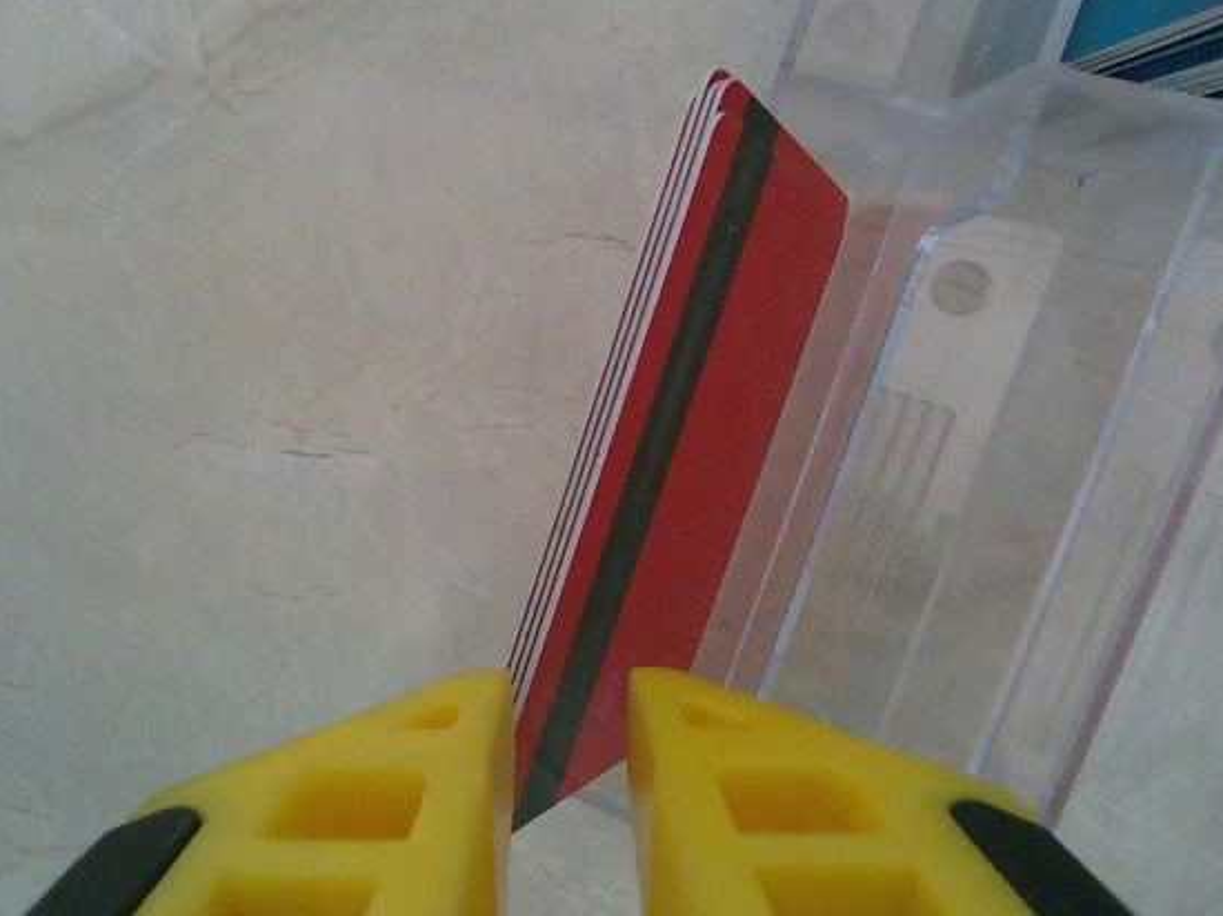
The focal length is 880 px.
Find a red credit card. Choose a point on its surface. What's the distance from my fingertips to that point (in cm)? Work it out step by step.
Where the fingertips would meet: at (568, 714), depth ~ 9.3 cm
Red credit card: at (746, 236), depth ~ 9.9 cm
Forward = object depth - fingertip depth = 9.9 - 9.3 = 0.6 cm
Right of the fingertips ~ 2.0 cm
Down from the fingertips ~ -5.2 cm
Straight-line distance = sqrt(forward**2 + right**2 + down**2) = sqrt(0.6**2 + 2.0**2 + (-5.2)**2) = 5.6 cm
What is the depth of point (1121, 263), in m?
0.128
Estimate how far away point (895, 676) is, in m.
0.138
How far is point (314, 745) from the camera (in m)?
0.073
